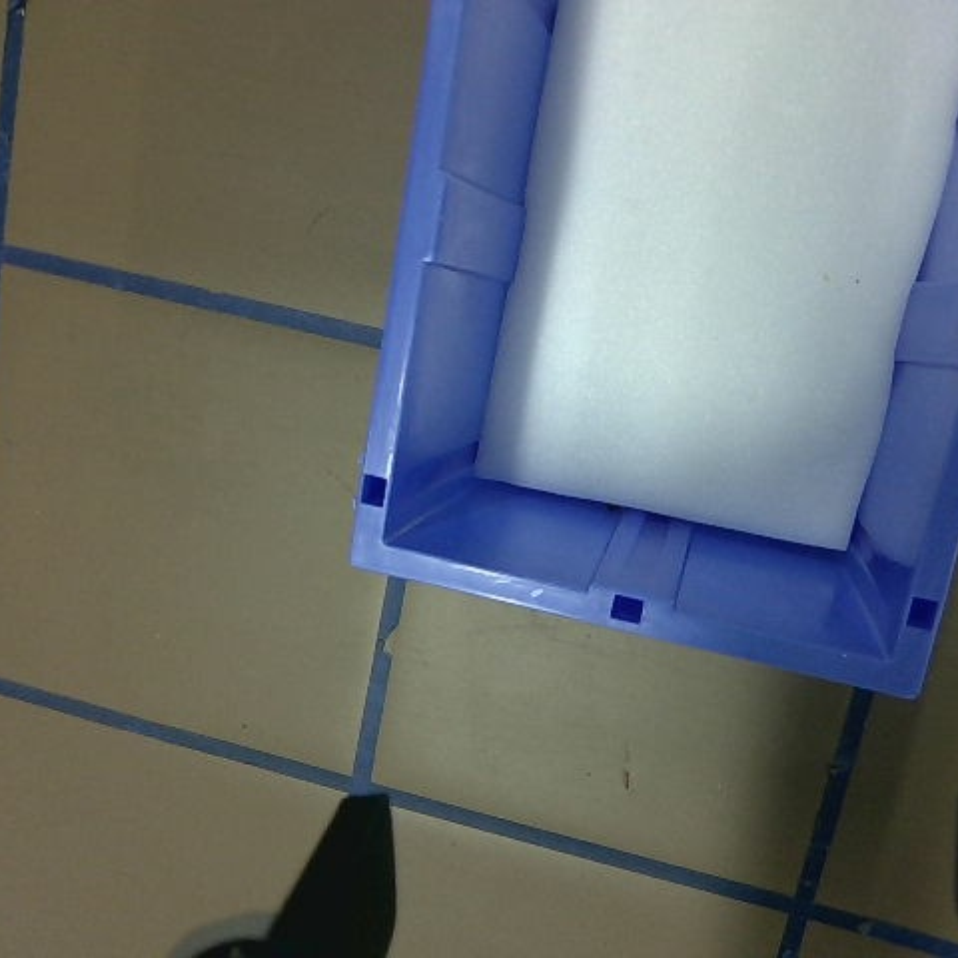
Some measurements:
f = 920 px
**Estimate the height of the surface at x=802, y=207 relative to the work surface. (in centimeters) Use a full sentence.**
Relative to the work surface, the height of the surface at x=802, y=207 is 2.8 centimeters.

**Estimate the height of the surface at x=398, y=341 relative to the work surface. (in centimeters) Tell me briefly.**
The surface at x=398, y=341 is 13.5 centimeters above the work surface.

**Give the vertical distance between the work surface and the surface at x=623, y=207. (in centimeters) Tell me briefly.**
The surface at x=623, y=207 is 2.9 centimeters above the work surface.

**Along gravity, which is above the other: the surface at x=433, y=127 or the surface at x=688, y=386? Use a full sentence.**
Of the surface at x=433, y=127 and the surface at x=688, y=386, the surface at x=433, y=127 is higher.

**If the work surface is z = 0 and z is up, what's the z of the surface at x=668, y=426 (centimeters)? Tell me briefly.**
The surface at x=668, y=426 is 3.0 centimeters above the work surface.

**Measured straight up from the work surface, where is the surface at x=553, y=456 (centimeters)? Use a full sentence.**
Relative to the work surface, the height of the surface at x=553, y=456 is 3.2 centimeters.

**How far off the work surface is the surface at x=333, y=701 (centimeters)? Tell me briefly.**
The surface at x=333, y=701 is 0.0 centimeters above the work surface.

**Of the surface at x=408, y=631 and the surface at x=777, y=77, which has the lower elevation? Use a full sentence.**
Of the surface at x=408, y=631 and the surface at x=777, y=77, the surface at x=408, y=631 is lower.

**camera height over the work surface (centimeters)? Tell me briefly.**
The camera is 43.9 centimeters above the work surface.

